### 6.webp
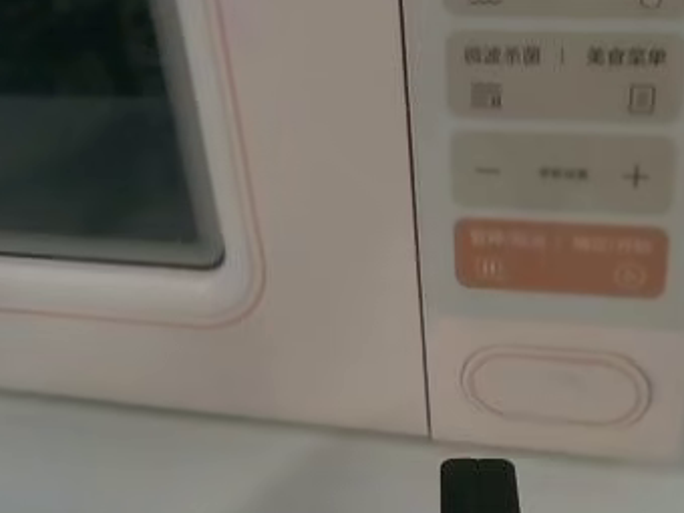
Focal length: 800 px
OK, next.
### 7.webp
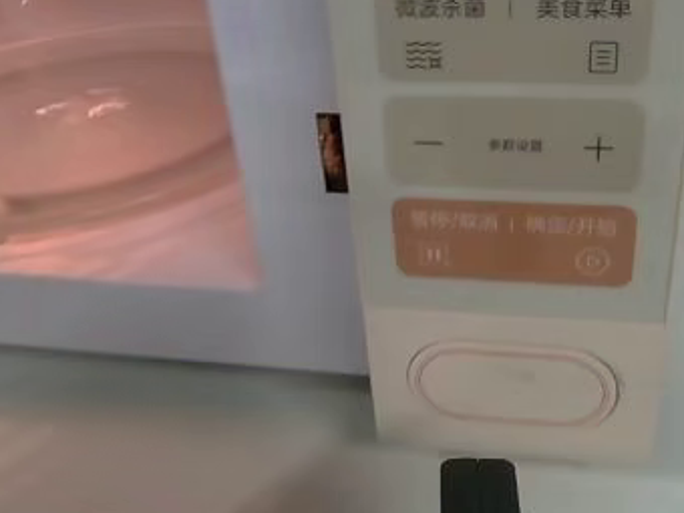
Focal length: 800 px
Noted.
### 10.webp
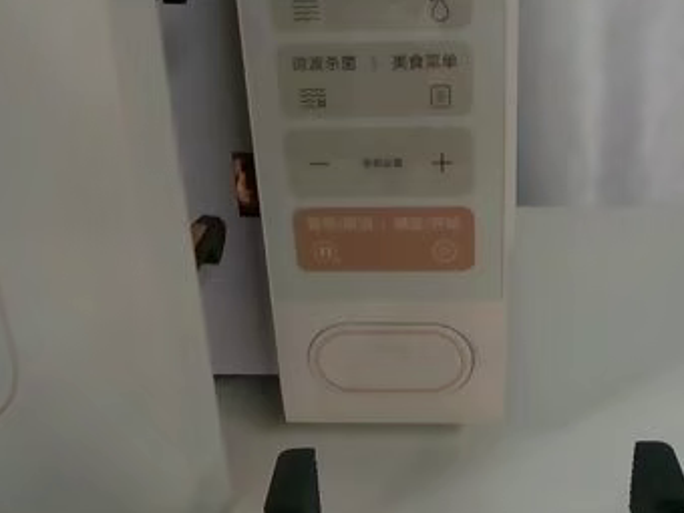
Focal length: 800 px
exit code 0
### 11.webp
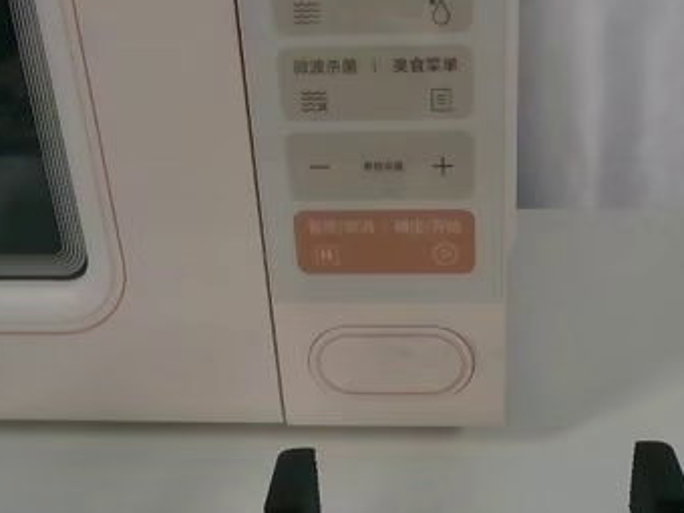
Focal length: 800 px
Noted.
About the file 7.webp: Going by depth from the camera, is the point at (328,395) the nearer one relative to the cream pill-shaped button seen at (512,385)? no
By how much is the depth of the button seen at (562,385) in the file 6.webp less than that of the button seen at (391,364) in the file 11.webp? 1.6 inches
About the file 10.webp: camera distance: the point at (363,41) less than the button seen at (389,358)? yes
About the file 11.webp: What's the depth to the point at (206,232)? 10.5 inches
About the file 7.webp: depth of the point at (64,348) 11.7 inches
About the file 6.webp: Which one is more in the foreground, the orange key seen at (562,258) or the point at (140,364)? the orange key seen at (562,258)
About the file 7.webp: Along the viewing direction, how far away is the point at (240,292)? 10.1 inches
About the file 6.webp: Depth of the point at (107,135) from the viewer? 9.7 inches
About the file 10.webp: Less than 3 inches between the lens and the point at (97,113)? no
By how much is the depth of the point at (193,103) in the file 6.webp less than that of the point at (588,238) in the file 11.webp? 8.6 inches
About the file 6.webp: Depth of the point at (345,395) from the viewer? 10.6 inches
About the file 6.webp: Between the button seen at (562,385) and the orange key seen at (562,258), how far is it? 1.8 inches
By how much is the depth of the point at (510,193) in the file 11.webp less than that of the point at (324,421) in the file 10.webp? 1.7 inches
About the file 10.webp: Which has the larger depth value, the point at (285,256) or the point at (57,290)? the point at (285,256)
